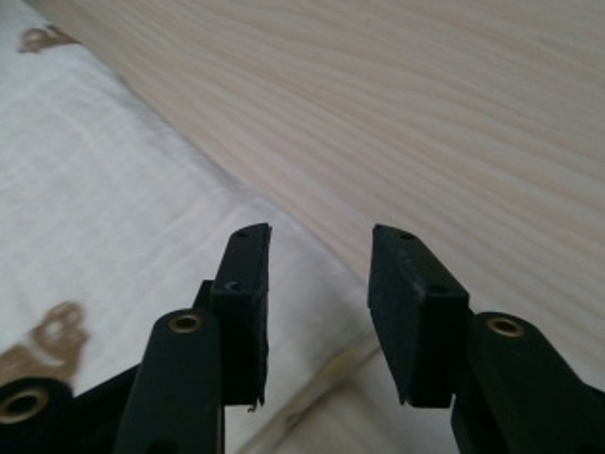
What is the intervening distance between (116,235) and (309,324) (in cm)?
8.8

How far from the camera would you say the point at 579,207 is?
16.3cm

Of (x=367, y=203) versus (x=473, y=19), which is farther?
(x=473, y=19)

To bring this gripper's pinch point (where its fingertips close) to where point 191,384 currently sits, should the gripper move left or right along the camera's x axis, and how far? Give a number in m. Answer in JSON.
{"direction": "left", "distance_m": 0.017}

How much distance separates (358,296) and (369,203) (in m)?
0.041

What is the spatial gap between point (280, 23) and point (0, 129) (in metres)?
0.161

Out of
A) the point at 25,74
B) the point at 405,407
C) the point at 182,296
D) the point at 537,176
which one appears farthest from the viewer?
the point at 25,74

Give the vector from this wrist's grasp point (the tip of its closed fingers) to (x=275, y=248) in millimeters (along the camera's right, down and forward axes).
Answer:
(-13, 2, 47)

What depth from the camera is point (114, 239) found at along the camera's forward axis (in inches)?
6.48

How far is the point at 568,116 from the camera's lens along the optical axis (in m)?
0.187

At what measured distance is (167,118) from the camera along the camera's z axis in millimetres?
200

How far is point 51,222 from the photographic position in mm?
170

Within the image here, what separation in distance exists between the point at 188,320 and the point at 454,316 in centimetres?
4.6

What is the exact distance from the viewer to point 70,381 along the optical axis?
0.136 meters

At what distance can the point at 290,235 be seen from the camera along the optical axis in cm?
16.2

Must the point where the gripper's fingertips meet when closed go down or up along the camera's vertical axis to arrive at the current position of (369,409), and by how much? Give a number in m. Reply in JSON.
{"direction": "down", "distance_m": 0.050}

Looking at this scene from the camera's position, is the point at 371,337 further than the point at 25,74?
No

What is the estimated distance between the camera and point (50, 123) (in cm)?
20.1

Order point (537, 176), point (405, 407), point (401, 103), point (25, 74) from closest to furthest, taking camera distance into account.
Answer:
point (405, 407) → point (537, 176) → point (401, 103) → point (25, 74)

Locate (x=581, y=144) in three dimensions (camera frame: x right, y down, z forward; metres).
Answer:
(0.117, -0.035, 0.178)

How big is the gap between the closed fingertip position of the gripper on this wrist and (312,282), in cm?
4.1

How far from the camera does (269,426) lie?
0.415ft

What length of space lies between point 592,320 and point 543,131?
0.277 feet

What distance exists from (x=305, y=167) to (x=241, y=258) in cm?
10.3

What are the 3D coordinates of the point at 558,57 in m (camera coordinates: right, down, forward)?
(0.125, -0.083, 0.207)

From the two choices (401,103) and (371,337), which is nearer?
(371,337)

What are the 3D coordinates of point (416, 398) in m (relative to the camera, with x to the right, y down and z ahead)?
(0.021, 0.031, 0.076)
